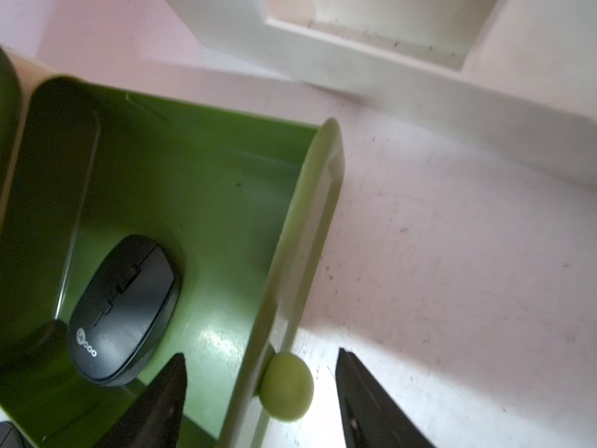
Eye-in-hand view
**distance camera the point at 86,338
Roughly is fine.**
Depth: 6 inches.

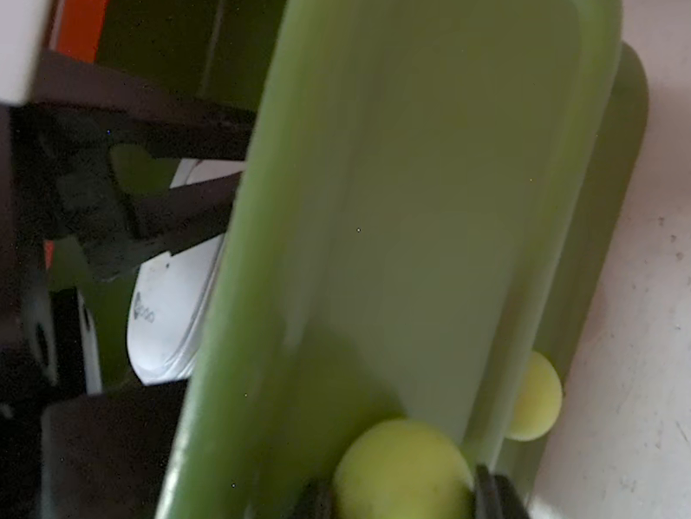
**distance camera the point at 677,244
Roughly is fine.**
Depth: 7 inches.

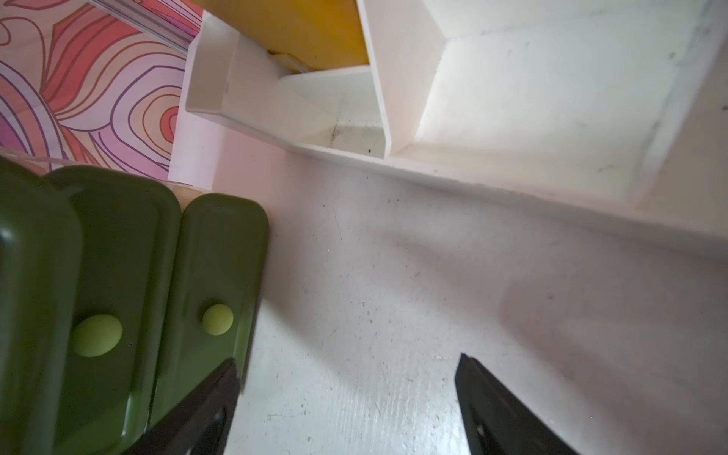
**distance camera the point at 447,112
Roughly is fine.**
Depth: 5 inches.

